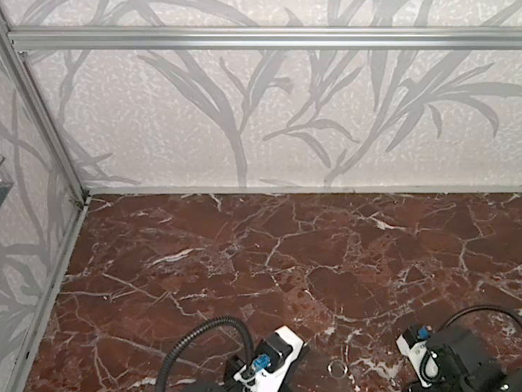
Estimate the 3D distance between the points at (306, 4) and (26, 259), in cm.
74.5
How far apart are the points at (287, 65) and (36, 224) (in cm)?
62.0
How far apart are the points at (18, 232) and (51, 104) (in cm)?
27.1
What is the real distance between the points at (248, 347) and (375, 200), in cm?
73.5
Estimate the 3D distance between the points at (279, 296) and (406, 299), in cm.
25.4
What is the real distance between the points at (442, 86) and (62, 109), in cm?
78.6
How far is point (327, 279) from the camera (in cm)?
108.2
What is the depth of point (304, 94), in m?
1.09
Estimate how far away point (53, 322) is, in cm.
101.5
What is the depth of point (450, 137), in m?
1.18
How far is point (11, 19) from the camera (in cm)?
94.0
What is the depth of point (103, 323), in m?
1.01
